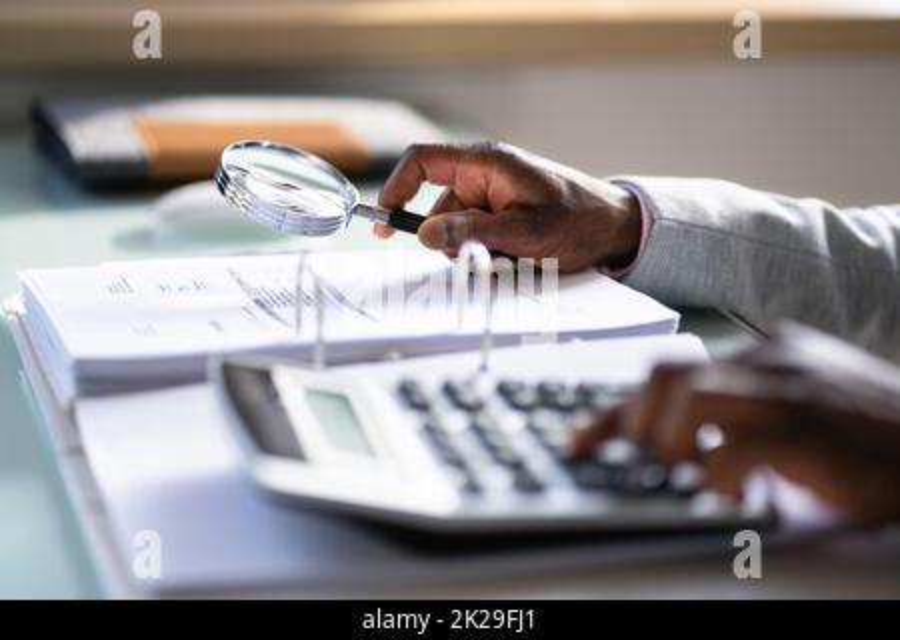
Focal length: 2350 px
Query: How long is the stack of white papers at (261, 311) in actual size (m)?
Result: 0.29 meters
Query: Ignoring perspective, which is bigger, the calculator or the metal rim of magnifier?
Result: the calculator
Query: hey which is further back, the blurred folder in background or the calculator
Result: the blurred folder in background
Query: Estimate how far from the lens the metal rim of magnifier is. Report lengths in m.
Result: 1.20 meters
